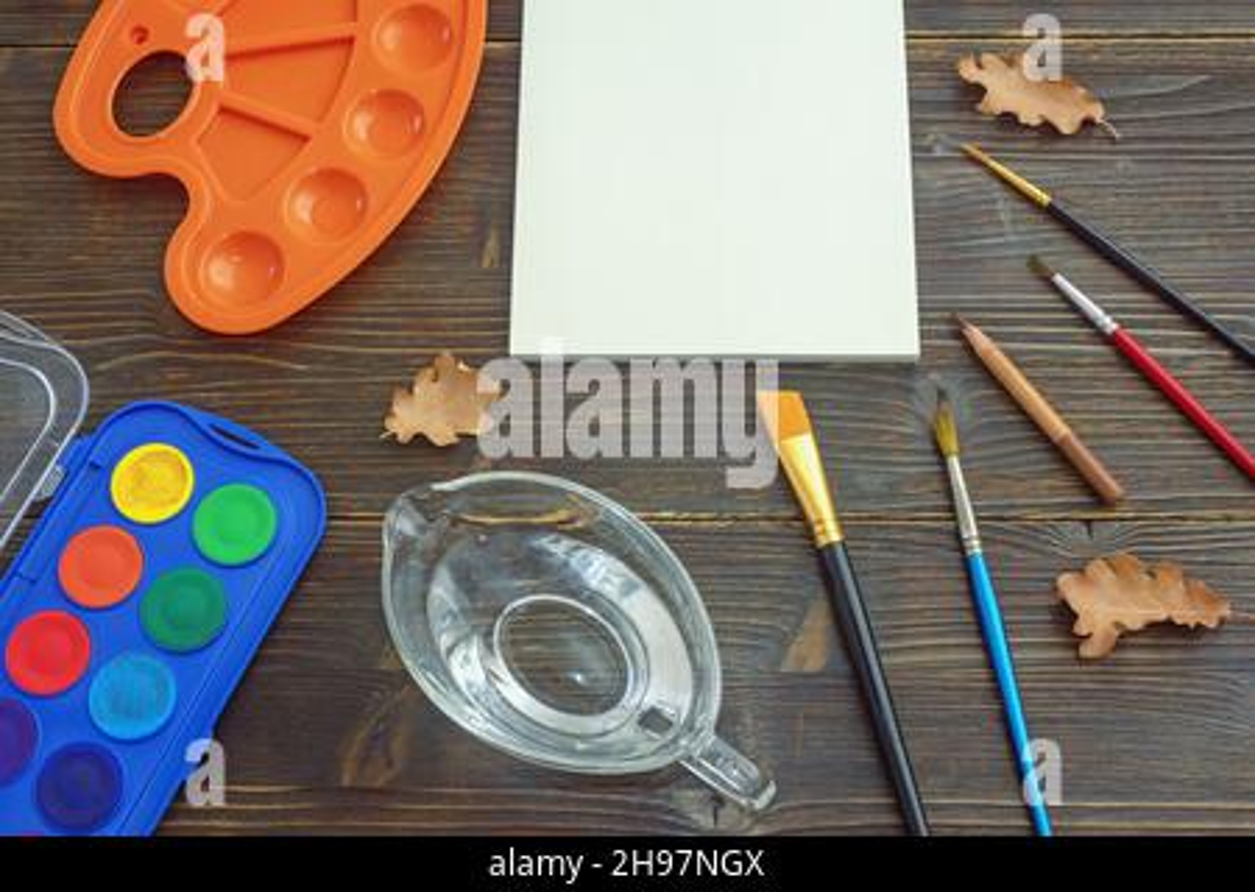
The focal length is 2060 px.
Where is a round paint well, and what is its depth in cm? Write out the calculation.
Pixel: (132, 698)
Edge pixels: (96, 726), (168, 667)
Size in pixels = sqrt((168 - 96)^2 + (726 - 667)^2) = 93 px
Actual size ≈ 3.0 cm
Distance from the camera = focal length * actual size / size in pixels = 2060 * 3.0 / 93 = 66.5 cm
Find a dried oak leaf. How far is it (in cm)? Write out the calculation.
Pixel: (1136, 600)
Edge pixels: (1066, 603), (1225, 600)
Size in pixels = sqrt((1225 - 1066)^2 + (603 - 600)^2) = 159 px
Actual size ≈ 5.1 cm
Distance from the camera = focal length * actual size / size in pixels = 2060 * 5.1 / 159 = 66.1 cm
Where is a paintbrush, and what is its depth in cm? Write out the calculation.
Pixel: (843, 589)
Edge pixels: (782, 394), (921, 834)
Size in pixels = sqrt((921 - 782)^2 + (834 - 394)^2) = 461 px
Actual size ≈ 15.1 cm
Distance from the camera = focal length * actual size / size in pixels = 2060 * 15.1 / 461 = 67.5 cm
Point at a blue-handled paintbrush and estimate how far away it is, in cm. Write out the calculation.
Pixel: (991, 620)
Edge pixels: (941, 402), (1041, 832)
Size in pixels = sqrt((1041 - 941)^2 + (832 - 402)^2) = 441 px
Actual size ≈ 14.1 cm
Distance from the camera = focal length * actual size / size in pixels = 2060 * 14.1 / 441 = 65.9 cm
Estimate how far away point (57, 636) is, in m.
0.672
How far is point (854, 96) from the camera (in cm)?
71.6
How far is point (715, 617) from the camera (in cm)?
67.1
